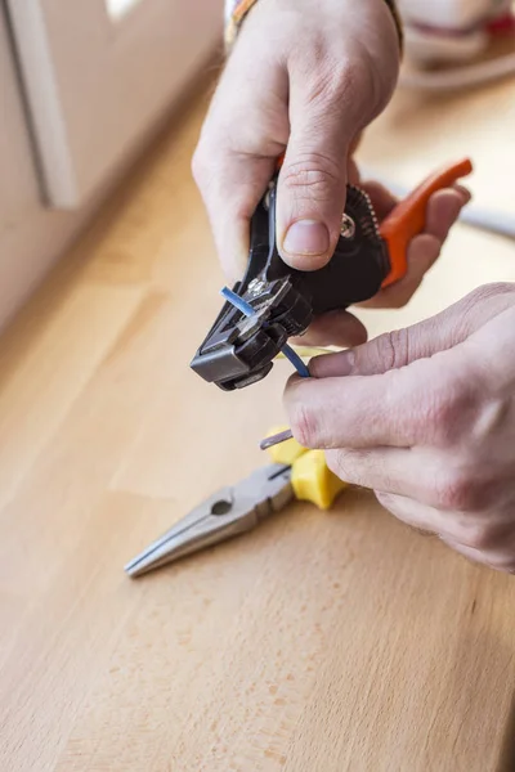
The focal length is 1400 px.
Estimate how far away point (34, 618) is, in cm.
51.7
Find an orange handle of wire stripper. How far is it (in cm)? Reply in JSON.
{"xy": [415, 218], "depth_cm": 60.4}
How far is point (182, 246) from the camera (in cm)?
70.2
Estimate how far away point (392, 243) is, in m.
0.582
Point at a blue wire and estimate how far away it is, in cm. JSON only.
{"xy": [250, 313], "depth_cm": 46.4}
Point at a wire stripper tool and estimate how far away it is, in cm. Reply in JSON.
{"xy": [309, 291], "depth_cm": 52.1}
